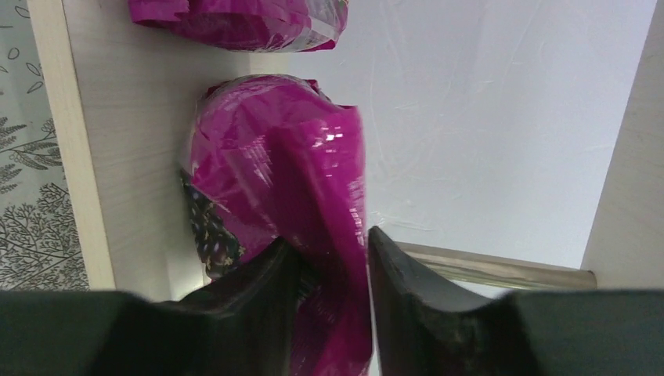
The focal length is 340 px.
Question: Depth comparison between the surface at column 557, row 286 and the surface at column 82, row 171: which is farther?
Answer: surface at column 557, row 286

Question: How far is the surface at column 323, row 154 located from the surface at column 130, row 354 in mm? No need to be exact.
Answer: 76

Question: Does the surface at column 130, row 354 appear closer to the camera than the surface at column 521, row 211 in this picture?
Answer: Yes

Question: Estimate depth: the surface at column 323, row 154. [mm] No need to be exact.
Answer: 103

